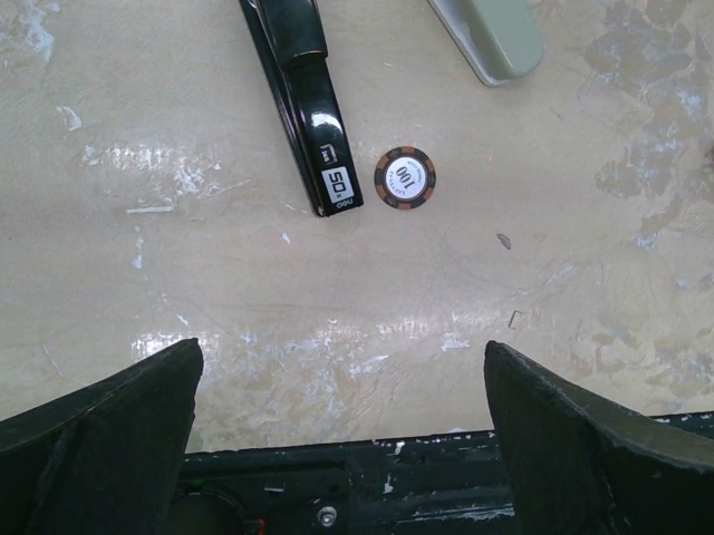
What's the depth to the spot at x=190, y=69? Approx. 278 mm
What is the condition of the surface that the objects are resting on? It is a worn, beige surface with scuffs, scratches and peeling patches.
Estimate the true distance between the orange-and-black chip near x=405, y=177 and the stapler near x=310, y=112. Approx. 84 mm
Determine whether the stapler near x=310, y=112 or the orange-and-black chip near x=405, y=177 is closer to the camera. The stapler
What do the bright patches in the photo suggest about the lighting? Light from overhead is reflecting off the glossy areas, leaving bright glare spots.
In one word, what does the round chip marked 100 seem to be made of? Plastic
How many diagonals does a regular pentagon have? A regular pentagon has five diagonals.
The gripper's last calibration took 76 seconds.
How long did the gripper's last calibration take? 76 seconds
